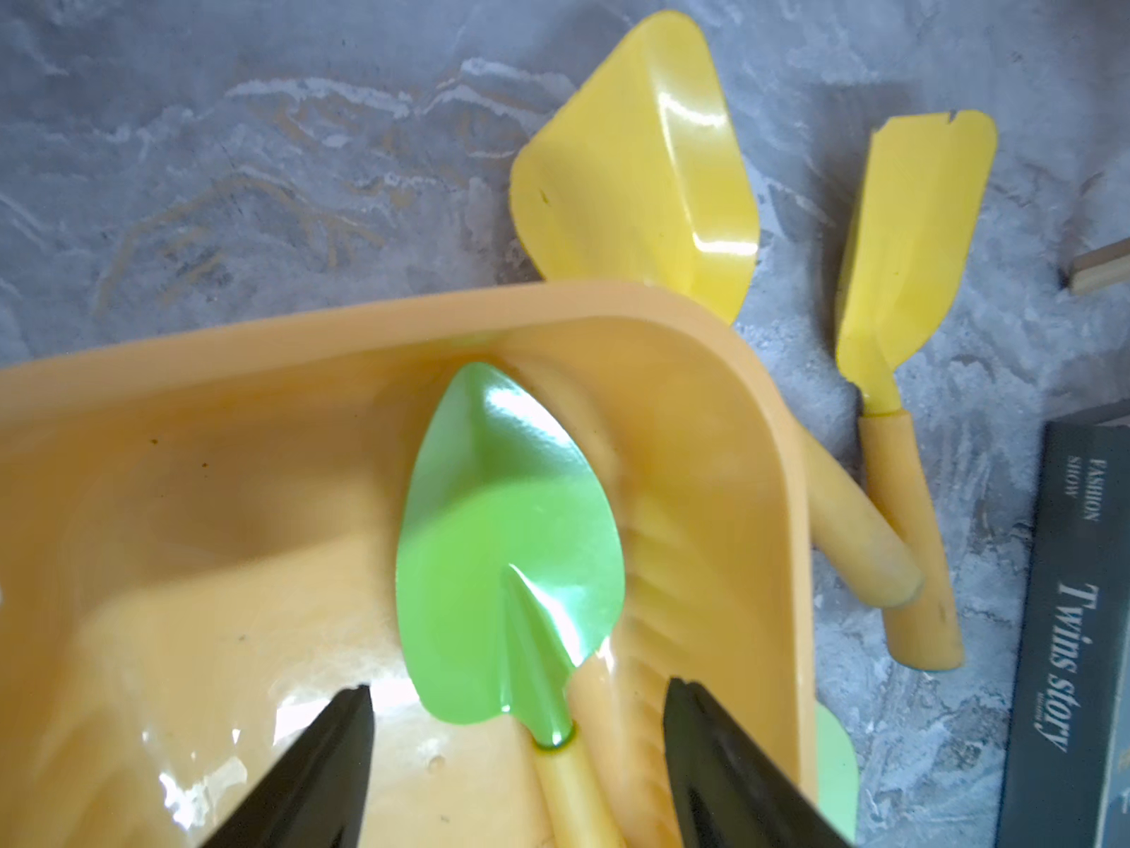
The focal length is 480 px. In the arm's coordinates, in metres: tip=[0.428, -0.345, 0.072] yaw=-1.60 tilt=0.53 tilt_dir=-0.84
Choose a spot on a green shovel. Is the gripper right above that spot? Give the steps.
Green shovel: pixel (510, 569)
Where the gripper would land: (466, 617)
Error right in the picture ≈ 0.012 m
Error up in the picture ≈ 0.011 m
Picture right, in the arm's axes = (cos(yaw), sin(yaw)) = (cos(-1.60), sin(-1.60)) = (-0.029, -1.000)
Picture up, in the arm's axes = (-sin(yaw), cos(yaw)) = (1.000, -0.029)
Move = error right * picture right + error up * picture up = 0.012 * (-0.029, -1.000) + 0.011 * (1.000, -0.029) = (0.011, -0.012) m
Target = tip + move = (0.428, -0.345) + (0.011, -0.012) = (0.439, -0.357) m
Distance to move = sqrt(0.011^2 + (-0.012)^2) = 0.016 m
Lined up (within 0.02 m)? 0.016 < 0.02, so yes
